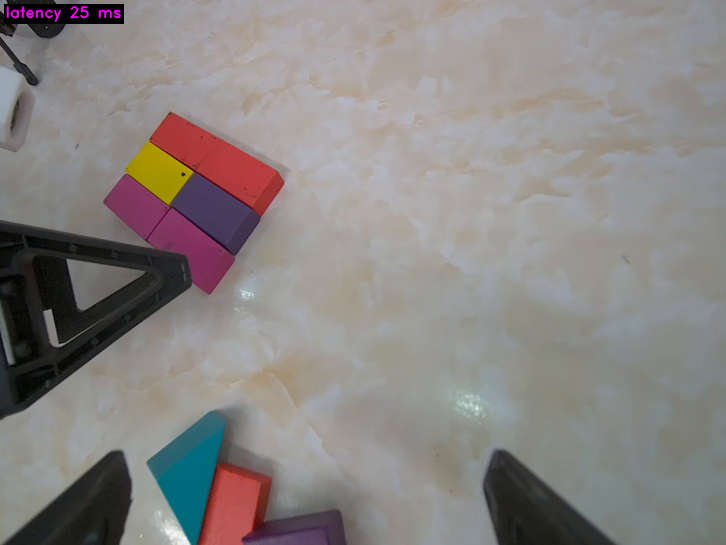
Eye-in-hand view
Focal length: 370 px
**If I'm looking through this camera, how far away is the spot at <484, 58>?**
262 millimeters.

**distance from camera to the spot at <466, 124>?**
247 millimeters.

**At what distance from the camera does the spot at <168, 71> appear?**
313 millimeters.

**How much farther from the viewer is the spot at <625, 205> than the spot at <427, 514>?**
37 millimeters.

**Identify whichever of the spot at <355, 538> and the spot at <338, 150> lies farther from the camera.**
The spot at <338, 150>.

